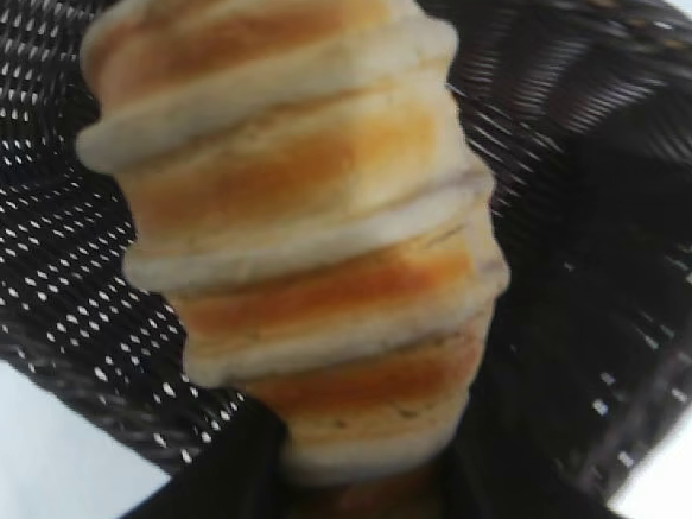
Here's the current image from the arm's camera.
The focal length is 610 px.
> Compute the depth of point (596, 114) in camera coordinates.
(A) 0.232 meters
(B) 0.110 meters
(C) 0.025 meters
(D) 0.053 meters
A
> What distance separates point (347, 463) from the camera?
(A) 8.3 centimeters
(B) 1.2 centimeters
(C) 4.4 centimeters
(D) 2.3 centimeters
A
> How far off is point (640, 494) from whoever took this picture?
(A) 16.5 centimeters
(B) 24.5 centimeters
B
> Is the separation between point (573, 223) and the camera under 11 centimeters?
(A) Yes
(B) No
B
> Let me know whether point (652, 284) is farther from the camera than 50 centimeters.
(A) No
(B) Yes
A
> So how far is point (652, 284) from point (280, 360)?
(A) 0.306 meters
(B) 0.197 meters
B
